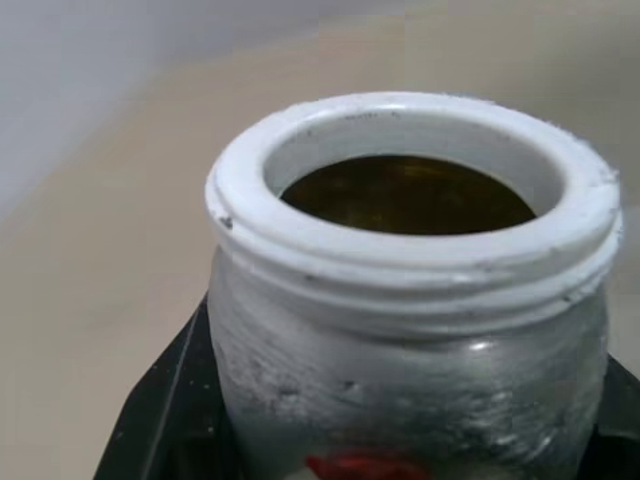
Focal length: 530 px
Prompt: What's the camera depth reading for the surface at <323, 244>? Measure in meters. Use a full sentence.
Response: The distance from the camera to the surface at <323, 244> comes out to 0.051 m.

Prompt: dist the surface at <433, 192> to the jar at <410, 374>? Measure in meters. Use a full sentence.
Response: In the real scene, the surface at <433, 192> and the jar at <410, 374> are separated by 0.028 m, point to point.

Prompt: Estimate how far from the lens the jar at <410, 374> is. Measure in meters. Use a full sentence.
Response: As far as I can tell, the jar at <410, 374> is 0.051 m from the camera.

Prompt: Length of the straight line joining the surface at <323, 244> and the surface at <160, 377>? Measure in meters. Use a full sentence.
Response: The segment joining the surface at <323, 244> and the surface at <160, 377> has a length of 0.029 m.

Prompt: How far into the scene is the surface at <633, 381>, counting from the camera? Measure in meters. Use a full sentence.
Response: The surface at <633, 381> has a depth from the camera of 0.065 m.

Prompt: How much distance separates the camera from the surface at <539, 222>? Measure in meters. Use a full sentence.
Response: Seen from the camera, the surface at <539, 222> lies at a depth of 0.054 m.

